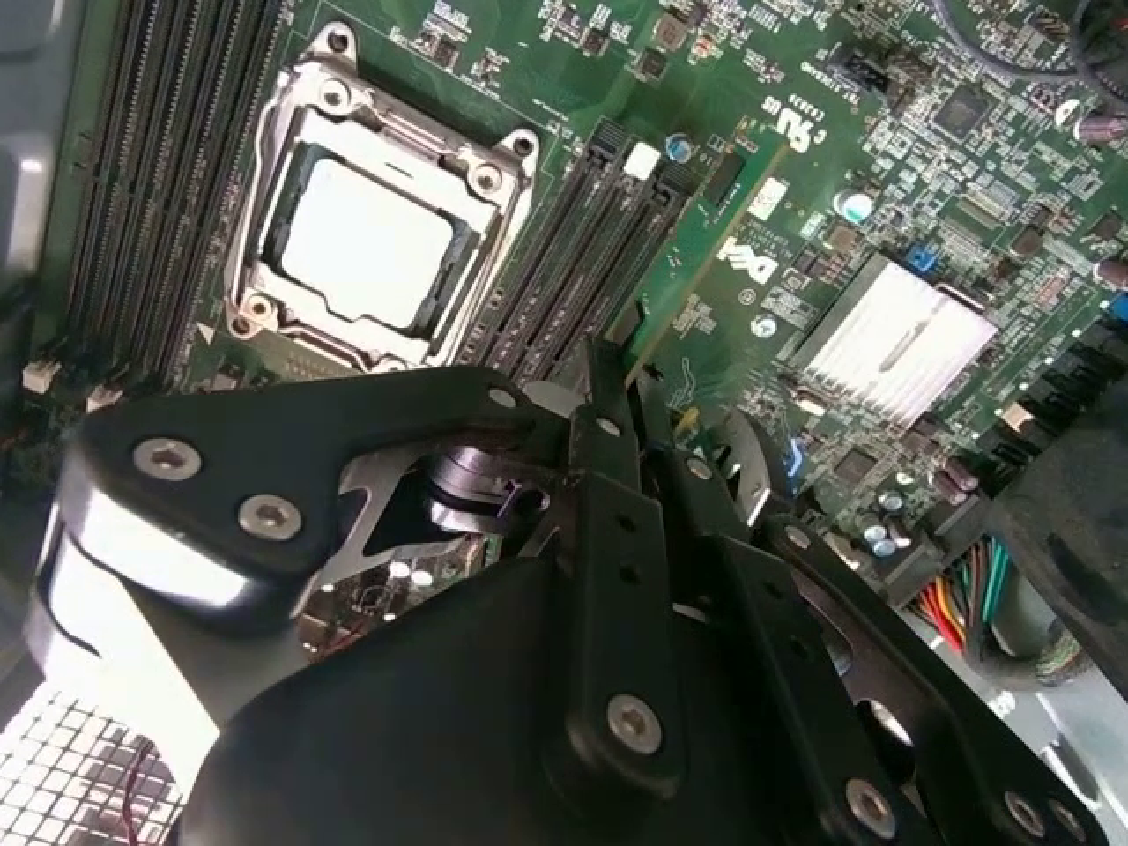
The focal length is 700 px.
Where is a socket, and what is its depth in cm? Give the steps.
Pixel: (372, 221)
Opposite edges: (256, 163), (493, 285)
Apparent size = √((493 − 256)² + (285 − 163)²) = 267 px
True size ≈ 7.6 cm
Depth = focal length × true size ÷ apparent size = 700 × 7.6 ÷ 267 = 19.9 cm
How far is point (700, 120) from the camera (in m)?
0.20
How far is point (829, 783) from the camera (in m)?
0.07
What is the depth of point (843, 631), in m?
0.11
